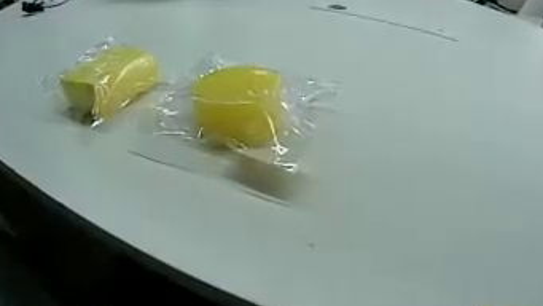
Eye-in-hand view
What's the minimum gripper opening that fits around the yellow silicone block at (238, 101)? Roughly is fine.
Looks like 0.07 m.
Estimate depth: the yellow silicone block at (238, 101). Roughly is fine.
0.25 m.
